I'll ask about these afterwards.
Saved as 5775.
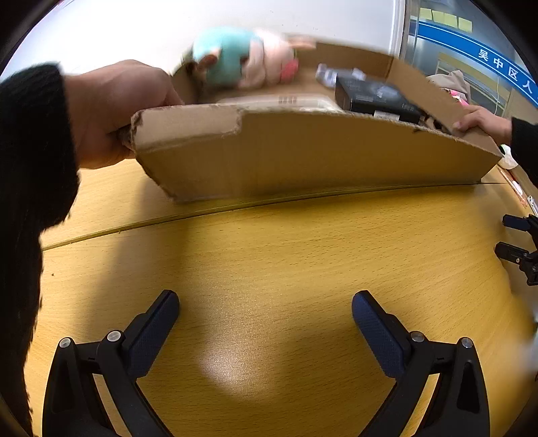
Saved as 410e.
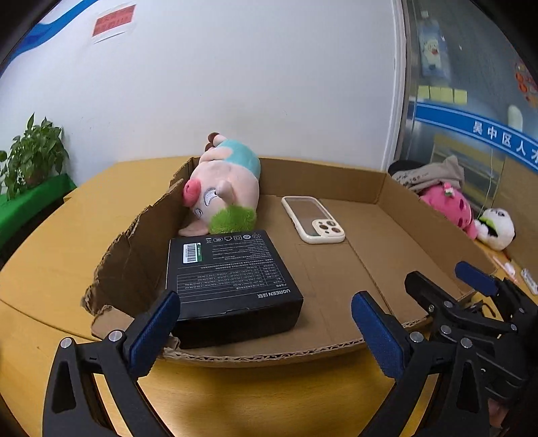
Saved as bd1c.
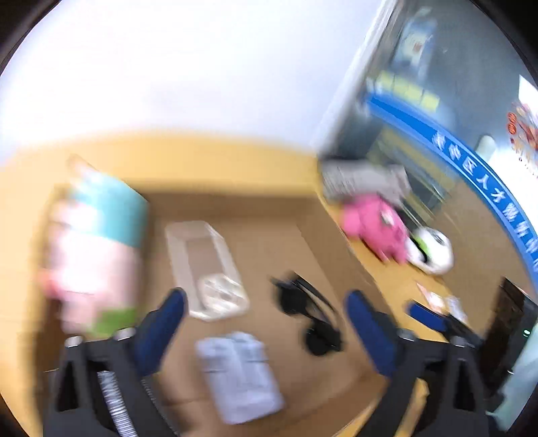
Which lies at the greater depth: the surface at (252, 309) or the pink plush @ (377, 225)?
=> The pink plush @ (377, 225)
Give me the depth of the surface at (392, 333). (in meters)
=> Approximately 0.068 m
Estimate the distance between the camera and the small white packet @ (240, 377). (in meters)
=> Approximately 0.180 m
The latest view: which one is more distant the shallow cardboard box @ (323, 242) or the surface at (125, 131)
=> The surface at (125, 131)
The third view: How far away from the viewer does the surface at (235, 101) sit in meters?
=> Approximately 0.639 m
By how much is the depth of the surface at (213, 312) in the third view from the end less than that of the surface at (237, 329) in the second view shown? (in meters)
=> 0.037 m
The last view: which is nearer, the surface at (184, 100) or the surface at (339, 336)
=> The surface at (339, 336)
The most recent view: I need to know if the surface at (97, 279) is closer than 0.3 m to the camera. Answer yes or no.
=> Yes
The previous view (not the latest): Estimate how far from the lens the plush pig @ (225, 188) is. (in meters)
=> Approximately 0.210 m
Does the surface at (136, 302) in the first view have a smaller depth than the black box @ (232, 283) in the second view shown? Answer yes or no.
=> Yes
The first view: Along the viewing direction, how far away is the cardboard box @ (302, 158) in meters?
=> Approximately 0.109 m
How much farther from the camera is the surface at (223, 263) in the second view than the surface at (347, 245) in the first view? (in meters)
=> 0.045 m
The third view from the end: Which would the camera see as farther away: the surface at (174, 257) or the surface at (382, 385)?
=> The surface at (174, 257)
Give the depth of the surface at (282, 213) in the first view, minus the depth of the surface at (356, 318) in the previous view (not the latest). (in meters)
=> 0.035 m
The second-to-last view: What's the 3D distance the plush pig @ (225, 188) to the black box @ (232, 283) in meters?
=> Approximately 0.104 m
